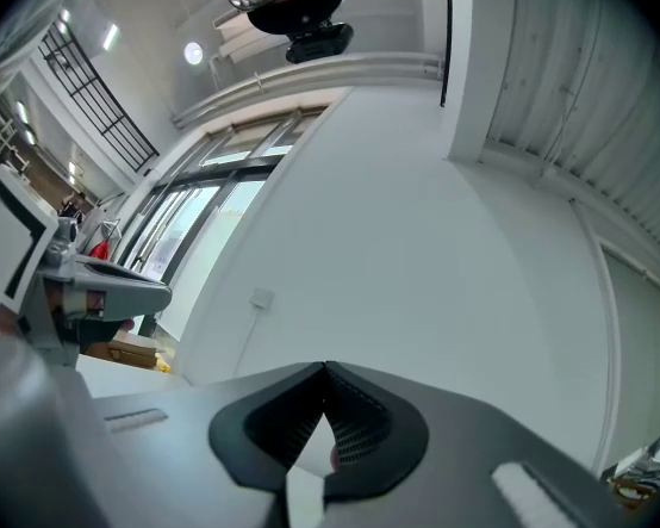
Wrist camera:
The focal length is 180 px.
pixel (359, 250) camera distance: 0.78 m.
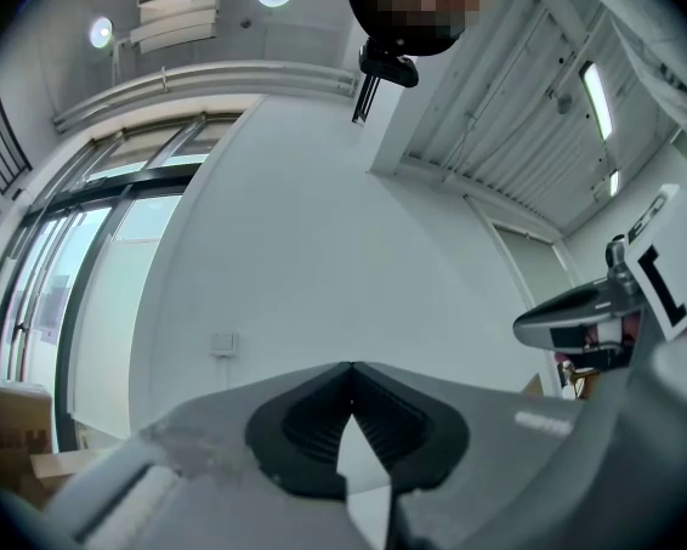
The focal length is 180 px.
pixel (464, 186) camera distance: 1.52 m.
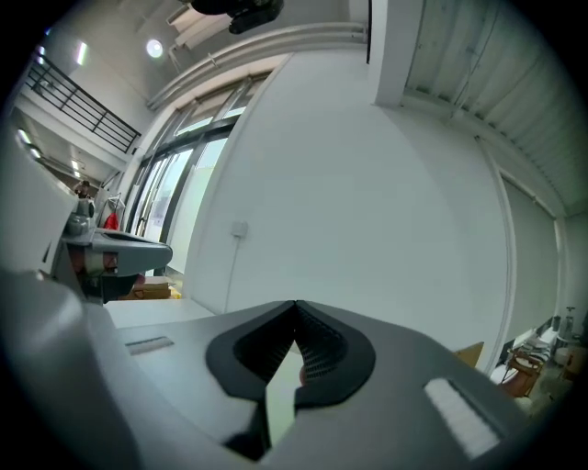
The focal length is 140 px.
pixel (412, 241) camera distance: 0.56 m.
